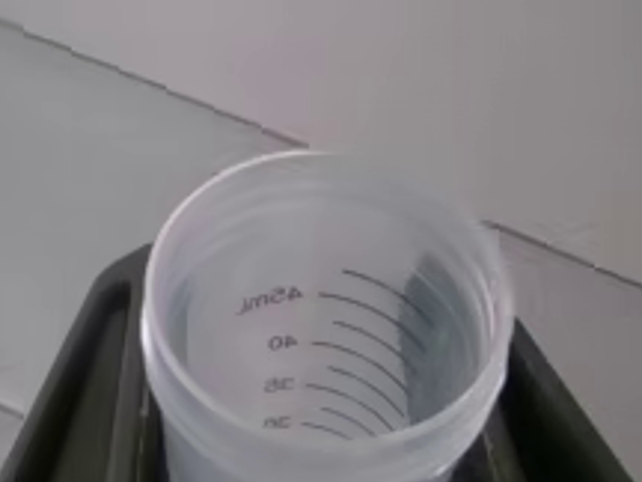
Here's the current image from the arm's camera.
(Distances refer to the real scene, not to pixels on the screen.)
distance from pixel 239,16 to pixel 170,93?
15.5 cm
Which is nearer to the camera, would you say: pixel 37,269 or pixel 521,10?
pixel 521,10
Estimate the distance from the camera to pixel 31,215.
106.5 cm
